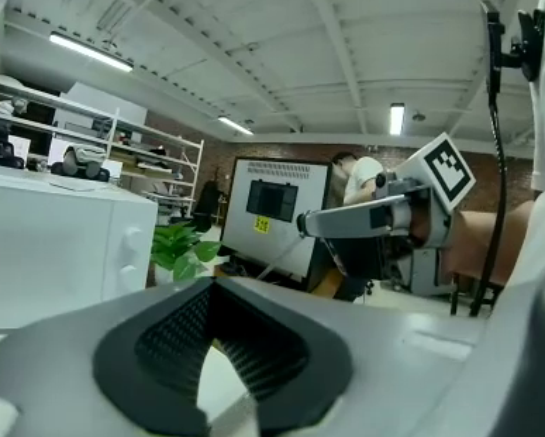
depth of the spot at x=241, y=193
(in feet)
Close to 3.0 ft.
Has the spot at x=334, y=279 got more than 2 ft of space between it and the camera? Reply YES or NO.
YES
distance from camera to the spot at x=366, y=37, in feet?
I'd estimate 6.2 ft.
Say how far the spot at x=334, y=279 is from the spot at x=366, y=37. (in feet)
Estimated: 8.2 ft.
